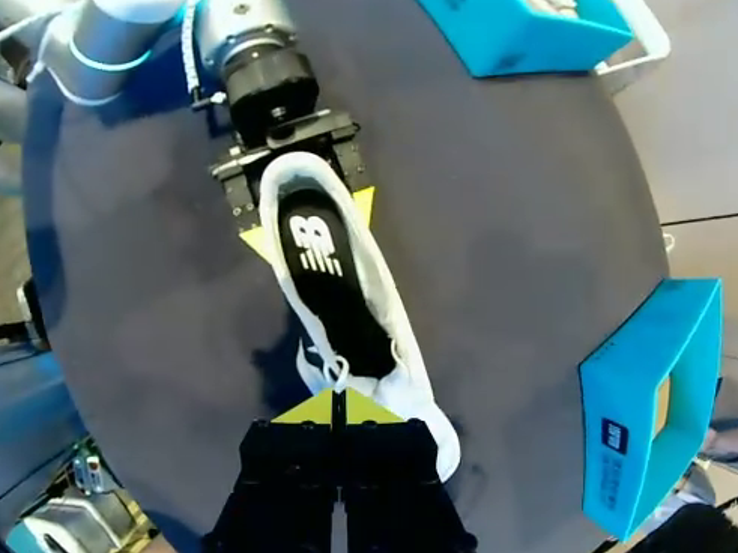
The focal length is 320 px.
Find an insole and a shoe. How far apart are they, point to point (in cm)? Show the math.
Insole: at (313, 235), depth: about 26.6 cm
Shoe: at (334, 275), depth: about 27.1 cm
Difference across the image: about 3.9 cm
Depth difference = 27.1 - 26.6 = 0.5 cm
Straight-line distance = sqrt(difference across the image^2 + depth difference^2) = sqrt(3.9^2 + 0.5^2) = 3.9 cm
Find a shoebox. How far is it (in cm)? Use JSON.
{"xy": [490, 53], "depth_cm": 27.4}
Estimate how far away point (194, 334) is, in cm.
29.7
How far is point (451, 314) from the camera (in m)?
0.318
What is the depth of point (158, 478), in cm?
28.9
